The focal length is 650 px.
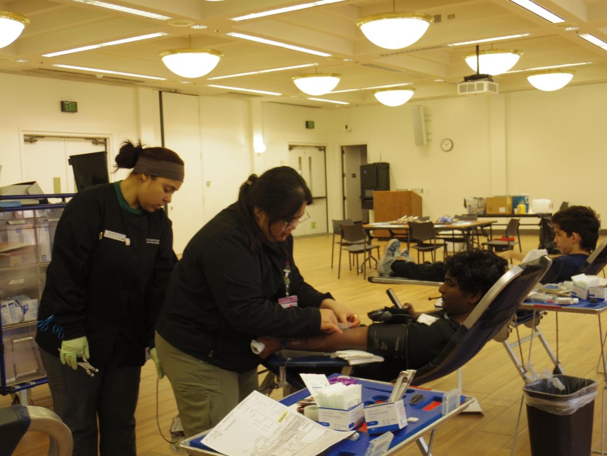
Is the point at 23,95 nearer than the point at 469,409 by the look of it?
No

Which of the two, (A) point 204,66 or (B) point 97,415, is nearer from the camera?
(B) point 97,415

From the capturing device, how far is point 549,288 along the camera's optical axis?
3.74m

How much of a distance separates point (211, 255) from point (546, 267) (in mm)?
1348

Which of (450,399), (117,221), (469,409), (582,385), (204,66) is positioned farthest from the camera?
(204,66)

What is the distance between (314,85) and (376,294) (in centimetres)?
342

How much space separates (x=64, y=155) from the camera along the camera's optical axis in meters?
10.7

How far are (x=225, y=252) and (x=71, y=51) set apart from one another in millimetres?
6980

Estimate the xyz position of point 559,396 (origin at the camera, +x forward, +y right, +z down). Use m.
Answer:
(2.93, 1.16, 0.76)

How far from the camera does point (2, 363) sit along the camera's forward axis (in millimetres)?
3939

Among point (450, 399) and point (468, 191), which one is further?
point (468, 191)

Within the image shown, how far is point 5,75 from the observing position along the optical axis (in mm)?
9602

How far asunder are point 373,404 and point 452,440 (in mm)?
1911

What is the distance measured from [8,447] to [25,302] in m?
3.46

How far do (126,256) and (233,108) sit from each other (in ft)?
37.8

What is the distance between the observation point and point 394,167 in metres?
15.9

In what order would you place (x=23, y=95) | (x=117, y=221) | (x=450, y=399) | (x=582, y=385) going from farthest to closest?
(x=23, y=95)
(x=582, y=385)
(x=117, y=221)
(x=450, y=399)

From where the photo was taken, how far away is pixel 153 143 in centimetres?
1191

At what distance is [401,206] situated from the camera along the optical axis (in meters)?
14.1

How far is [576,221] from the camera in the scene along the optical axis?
4242mm

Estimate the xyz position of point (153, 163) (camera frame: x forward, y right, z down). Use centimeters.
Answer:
(253, -59, -25)

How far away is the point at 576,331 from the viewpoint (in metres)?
6.00

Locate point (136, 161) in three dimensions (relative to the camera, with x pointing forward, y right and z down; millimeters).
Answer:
(2576, -665, -263)
